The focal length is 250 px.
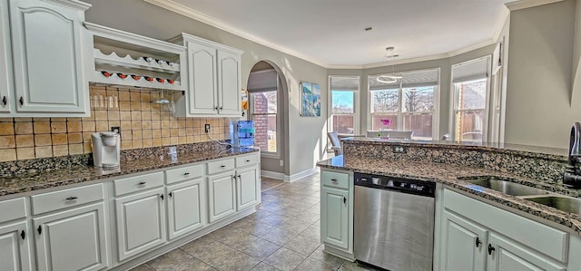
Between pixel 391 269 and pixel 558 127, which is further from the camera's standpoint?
pixel 558 127

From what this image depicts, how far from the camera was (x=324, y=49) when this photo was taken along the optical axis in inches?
191

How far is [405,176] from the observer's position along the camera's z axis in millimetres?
1938

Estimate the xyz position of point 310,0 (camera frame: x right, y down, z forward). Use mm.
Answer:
(227, -1502, 2805)

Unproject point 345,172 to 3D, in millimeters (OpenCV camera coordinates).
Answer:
(488, 331, 2242)

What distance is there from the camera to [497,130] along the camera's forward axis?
12.7 feet

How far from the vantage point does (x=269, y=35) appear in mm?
3984

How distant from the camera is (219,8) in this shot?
9.86 feet

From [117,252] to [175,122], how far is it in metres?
1.47

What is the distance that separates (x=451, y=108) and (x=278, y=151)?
3.70 metres

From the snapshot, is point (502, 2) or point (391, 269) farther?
point (502, 2)

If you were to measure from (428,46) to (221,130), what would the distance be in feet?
13.2

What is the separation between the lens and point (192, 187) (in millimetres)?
2609

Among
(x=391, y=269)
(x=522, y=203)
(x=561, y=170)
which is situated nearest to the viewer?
(x=522, y=203)

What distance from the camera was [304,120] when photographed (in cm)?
547

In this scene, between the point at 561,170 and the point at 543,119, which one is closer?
the point at 561,170

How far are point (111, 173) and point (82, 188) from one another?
8.0 inches

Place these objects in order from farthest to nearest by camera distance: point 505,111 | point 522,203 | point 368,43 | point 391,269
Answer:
point 368,43
point 505,111
point 391,269
point 522,203

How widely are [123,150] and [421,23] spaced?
13.2 ft

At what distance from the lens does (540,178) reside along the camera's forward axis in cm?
178

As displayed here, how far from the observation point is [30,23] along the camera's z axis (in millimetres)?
1800

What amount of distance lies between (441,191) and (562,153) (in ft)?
2.77

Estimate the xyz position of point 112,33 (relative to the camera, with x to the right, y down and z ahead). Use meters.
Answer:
(-1.57, -0.90, 2.22)
